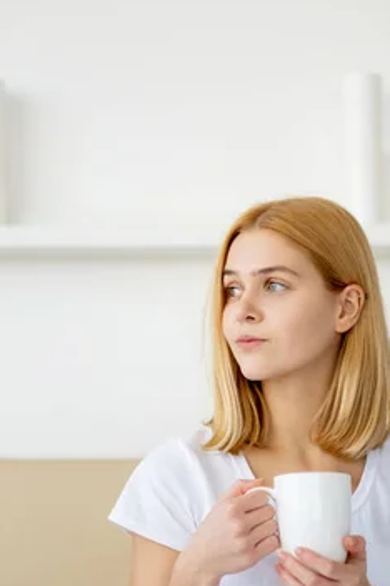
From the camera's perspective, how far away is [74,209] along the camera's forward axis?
2.21m

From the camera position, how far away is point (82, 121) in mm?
2228

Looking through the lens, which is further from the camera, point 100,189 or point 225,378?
point 100,189

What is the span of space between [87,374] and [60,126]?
442mm

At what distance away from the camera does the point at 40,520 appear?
2028mm

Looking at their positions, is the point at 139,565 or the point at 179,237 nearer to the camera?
the point at 139,565

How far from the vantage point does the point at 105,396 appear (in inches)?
85.1

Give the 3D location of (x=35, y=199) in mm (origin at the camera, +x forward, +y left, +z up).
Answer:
(2211, 280, 164)

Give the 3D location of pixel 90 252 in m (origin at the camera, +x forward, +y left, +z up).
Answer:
(2.14, 0.18, 0.07)

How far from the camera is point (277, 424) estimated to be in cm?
149

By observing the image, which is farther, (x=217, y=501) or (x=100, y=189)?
(x=100, y=189)

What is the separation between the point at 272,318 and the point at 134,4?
1020mm

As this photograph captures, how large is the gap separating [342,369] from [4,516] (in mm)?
778

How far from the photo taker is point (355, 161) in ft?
7.01

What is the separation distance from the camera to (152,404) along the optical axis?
7.09 feet

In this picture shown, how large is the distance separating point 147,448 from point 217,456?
0.71m

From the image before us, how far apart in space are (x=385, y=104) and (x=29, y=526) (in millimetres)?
964

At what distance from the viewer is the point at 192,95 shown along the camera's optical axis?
2240 millimetres

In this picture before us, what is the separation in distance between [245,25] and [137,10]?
7.7 inches

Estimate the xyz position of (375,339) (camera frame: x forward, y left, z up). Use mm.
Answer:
(1494, -217, -56)

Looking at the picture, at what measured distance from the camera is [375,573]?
1.40 metres
